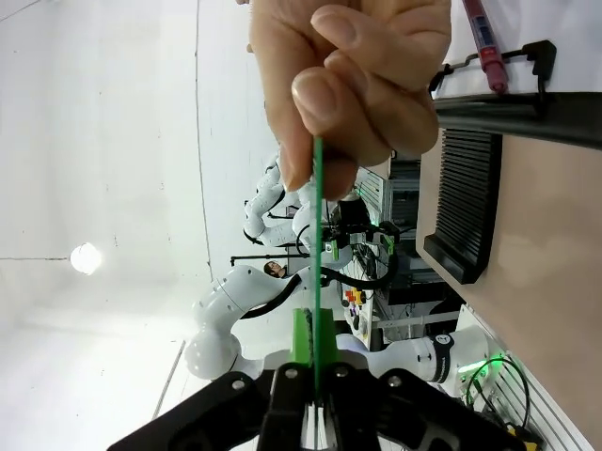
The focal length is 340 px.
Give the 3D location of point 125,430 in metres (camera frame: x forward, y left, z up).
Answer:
(2.503, 1.673, -1.875)

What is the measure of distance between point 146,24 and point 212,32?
1052mm

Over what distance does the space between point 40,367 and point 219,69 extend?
4665mm

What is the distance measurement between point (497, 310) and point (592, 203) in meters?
0.263

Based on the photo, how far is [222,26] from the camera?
4080 mm

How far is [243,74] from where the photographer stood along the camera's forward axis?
4.345 m

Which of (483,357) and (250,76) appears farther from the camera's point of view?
(250,76)

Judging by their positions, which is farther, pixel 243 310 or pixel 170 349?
pixel 170 349

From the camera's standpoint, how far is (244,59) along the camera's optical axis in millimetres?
4269

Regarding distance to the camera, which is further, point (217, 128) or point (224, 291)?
point (217, 128)

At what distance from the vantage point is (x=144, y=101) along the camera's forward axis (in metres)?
4.332

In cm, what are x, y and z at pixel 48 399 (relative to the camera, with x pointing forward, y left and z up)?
(262.2, 278.6, -183.4)

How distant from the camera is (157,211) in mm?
4887

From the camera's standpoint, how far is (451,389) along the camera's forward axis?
0.736 metres

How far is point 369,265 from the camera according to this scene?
1993 millimetres

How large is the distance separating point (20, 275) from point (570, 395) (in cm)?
653.7

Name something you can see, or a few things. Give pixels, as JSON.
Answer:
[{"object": "red pen", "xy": [484, 38]}, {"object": "PCB", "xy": [318, 236]}]

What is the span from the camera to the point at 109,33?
12.824ft
